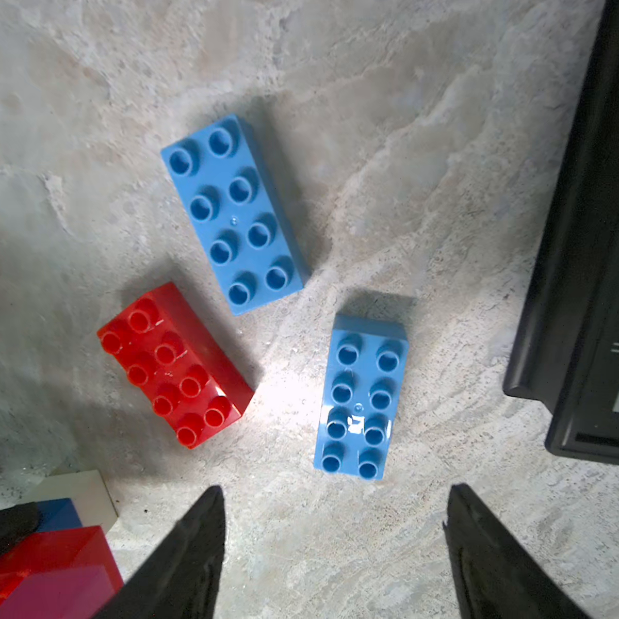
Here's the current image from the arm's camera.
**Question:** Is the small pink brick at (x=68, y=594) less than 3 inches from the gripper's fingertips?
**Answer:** No.

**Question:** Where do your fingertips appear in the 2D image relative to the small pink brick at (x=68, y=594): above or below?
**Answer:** Above.

